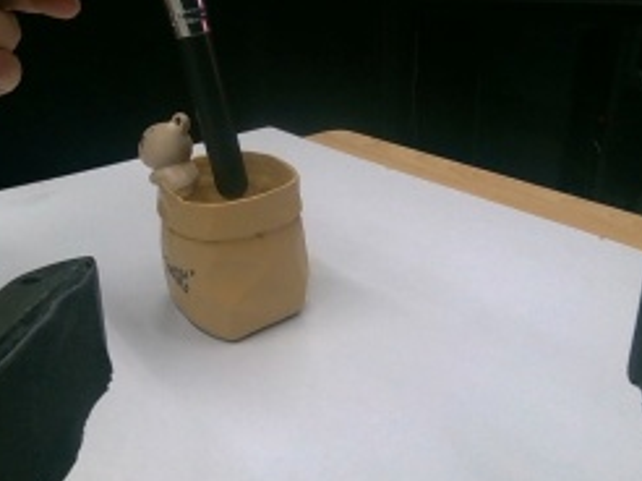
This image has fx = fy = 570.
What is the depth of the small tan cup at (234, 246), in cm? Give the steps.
Physical size: about 7.1 cm
Edges: (163, 254), (303, 239)
Size in the image = sqrt((303 - 163)^2 + (254 - 239)^2) = 141 px
Distance = focal length * physical size / size in the image = 570 * 7.1 / 141 = 28.7 cm
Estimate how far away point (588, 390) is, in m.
0.249
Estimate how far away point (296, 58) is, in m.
1.340
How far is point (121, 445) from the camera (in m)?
0.230
